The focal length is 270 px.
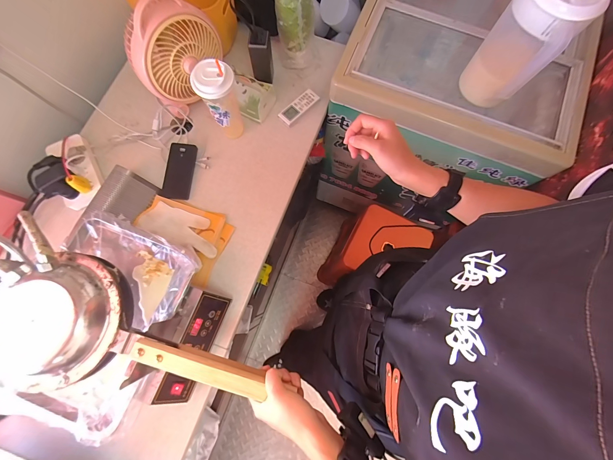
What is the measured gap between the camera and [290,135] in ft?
2.46

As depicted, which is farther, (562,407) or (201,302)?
(201,302)

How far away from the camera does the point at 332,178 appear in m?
1.17

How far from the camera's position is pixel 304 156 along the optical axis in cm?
74.4

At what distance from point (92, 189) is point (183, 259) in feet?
1.11

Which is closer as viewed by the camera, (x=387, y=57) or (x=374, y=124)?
(x=374, y=124)

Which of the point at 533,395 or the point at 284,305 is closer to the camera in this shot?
the point at 533,395

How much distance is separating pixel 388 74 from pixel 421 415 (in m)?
0.72

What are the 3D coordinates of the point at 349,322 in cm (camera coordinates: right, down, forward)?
(7.6, 16.3, 48.2)

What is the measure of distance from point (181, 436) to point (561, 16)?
1036 mm

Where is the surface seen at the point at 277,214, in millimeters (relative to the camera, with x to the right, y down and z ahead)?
(-74, -39, 694)

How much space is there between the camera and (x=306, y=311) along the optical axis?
139.6cm

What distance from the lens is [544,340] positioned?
178 mm

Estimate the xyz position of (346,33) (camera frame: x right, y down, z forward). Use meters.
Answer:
(0.131, -0.643, 0.898)

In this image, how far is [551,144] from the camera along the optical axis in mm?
618

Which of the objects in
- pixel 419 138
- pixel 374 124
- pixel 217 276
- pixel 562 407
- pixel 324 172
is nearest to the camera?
pixel 562 407

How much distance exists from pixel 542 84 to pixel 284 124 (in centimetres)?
67.7

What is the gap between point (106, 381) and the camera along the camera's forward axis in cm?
51.1

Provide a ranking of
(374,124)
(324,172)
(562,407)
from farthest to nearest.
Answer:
(324,172) → (374,124) → (562,407)

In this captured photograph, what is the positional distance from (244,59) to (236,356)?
122.1 centimetres

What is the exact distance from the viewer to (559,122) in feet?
2.09

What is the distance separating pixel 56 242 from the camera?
66.6 cm

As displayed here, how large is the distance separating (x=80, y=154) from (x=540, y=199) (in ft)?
3.11
